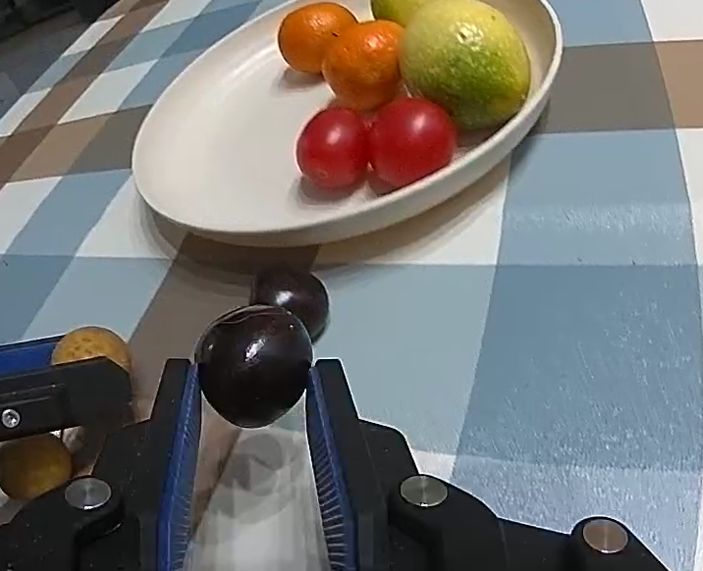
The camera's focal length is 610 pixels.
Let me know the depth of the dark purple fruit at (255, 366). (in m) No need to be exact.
0.12 meters
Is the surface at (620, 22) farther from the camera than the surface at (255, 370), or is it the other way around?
The surface at (620, 22)
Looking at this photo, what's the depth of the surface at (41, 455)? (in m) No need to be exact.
0.17 meters
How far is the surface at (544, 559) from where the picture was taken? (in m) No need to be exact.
0.08 meters
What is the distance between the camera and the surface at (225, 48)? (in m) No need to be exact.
0.32 meters
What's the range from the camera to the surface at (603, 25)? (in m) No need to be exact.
0.26 meters
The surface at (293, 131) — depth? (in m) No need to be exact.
0.27 meters
